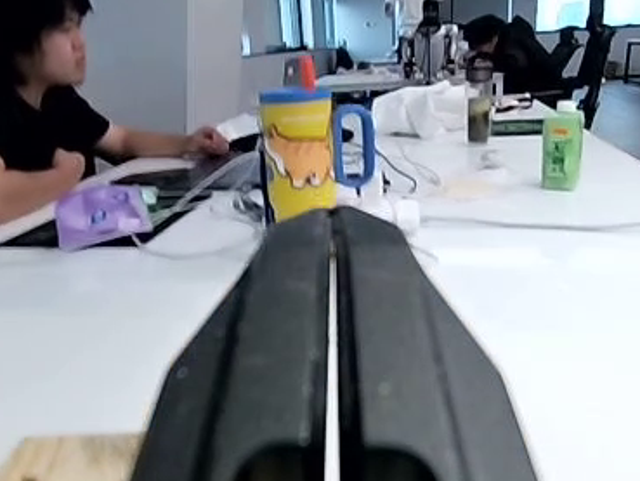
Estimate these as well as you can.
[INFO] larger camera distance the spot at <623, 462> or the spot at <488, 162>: spot at <488, 162>
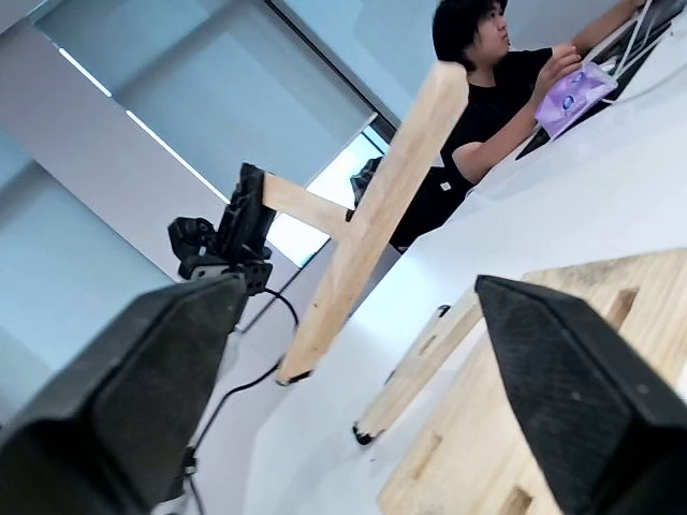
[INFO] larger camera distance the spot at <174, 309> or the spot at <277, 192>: spot at <277, 192>
